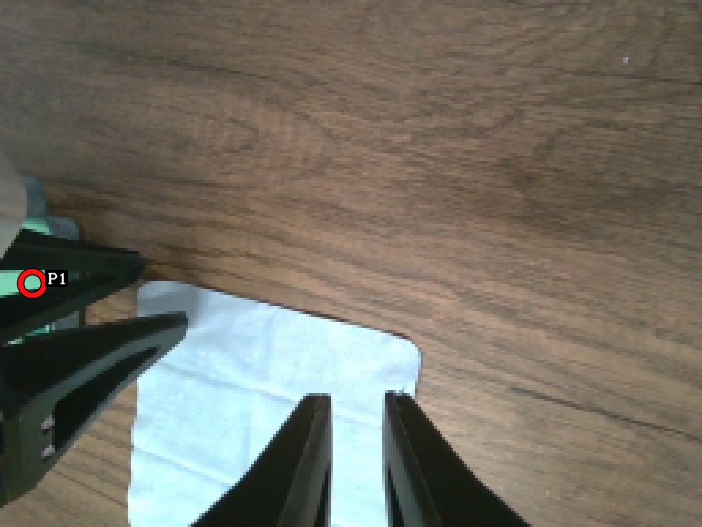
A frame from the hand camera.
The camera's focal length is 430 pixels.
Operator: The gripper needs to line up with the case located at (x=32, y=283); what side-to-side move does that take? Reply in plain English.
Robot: I need to move sideways to line up with the case located at (x=32, y=283), and the move is 5.8in left.
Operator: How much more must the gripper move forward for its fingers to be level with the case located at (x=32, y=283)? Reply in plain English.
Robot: The remaining forward travel before the fingers are even with the case located at (x=32, y=283) is 3.9in.
